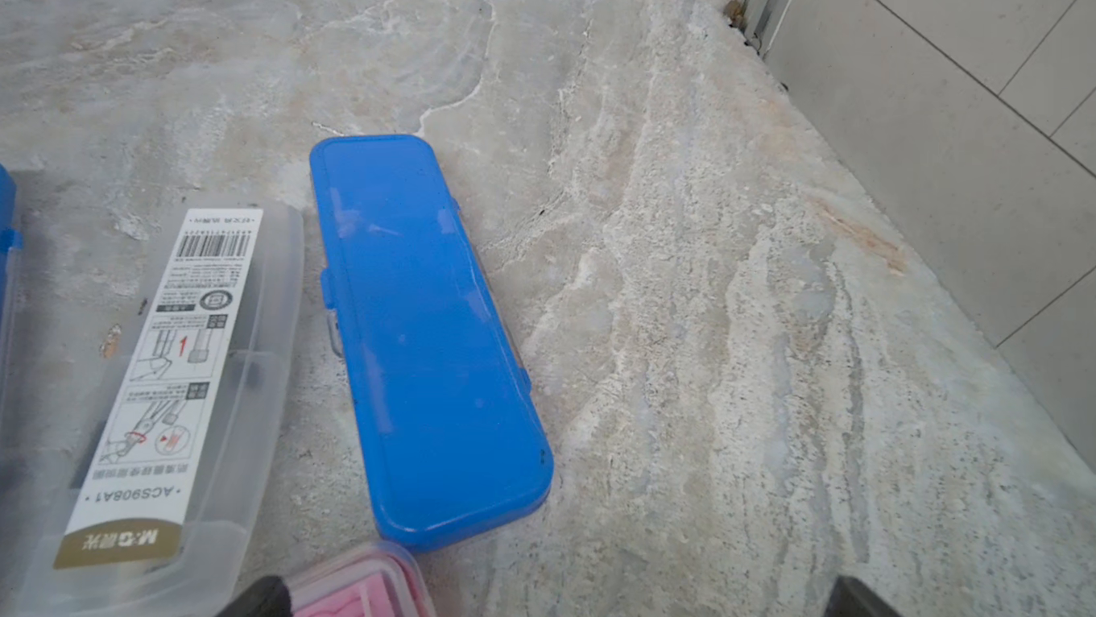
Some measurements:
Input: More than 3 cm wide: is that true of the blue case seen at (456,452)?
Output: Yes.
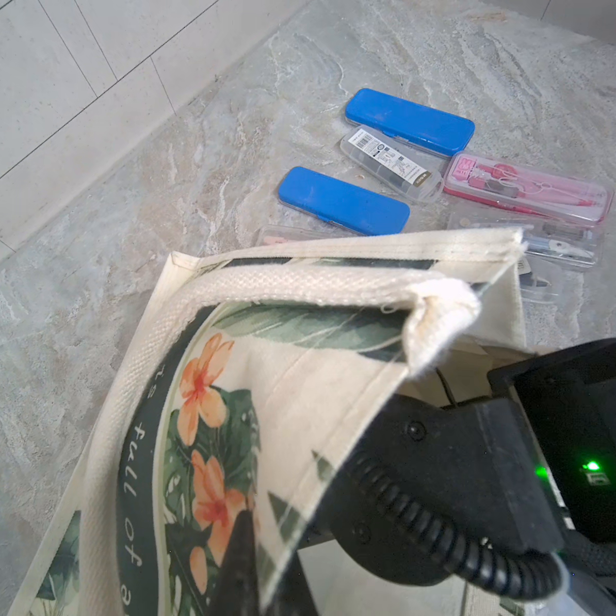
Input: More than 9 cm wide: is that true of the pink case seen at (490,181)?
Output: No.
